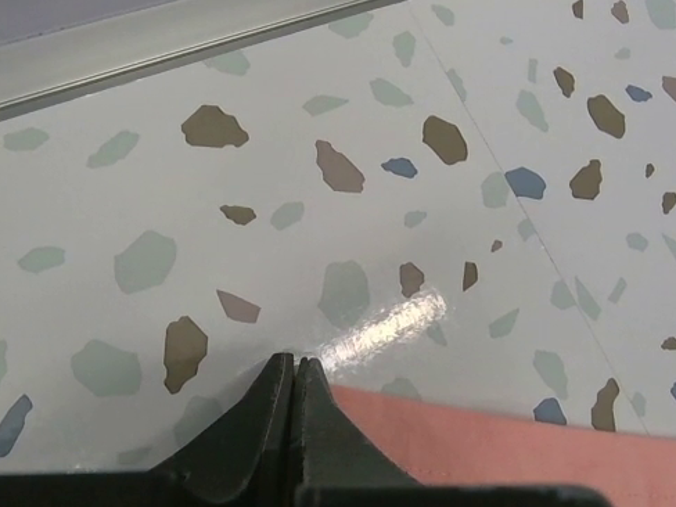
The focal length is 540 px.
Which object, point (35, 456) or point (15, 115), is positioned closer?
point (35, 456)

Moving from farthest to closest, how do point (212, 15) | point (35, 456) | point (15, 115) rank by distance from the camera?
point (212, 15), point (15, 115), point (35, 456)

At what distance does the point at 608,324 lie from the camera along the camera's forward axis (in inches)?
7.23

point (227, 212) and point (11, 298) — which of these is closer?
point (11, 298)

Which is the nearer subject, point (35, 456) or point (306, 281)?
point (35, 456)

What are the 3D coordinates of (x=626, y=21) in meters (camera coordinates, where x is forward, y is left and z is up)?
(0.227, -0.119, 0.095)

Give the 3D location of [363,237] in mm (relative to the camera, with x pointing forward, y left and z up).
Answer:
(170, -8, 5)

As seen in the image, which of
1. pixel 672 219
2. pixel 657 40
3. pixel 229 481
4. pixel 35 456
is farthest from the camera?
pixel 657 40

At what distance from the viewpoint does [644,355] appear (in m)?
0.184

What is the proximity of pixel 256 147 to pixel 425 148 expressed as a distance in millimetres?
57

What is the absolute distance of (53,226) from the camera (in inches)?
5.80

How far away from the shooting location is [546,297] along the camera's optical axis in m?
0.180

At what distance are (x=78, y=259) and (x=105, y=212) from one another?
15 mm

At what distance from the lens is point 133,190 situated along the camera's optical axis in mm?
156

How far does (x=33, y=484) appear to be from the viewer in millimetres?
32

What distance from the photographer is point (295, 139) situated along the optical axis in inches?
6.84

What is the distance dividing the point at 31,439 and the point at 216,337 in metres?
0.053

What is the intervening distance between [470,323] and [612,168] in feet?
0.287

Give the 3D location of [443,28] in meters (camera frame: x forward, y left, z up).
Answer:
(0.202, -0.039, 0.082)

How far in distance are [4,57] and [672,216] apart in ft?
0.769

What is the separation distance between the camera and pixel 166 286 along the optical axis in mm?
151

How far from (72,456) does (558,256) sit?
0.161 m

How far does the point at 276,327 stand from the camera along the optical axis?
15.5 centimetres
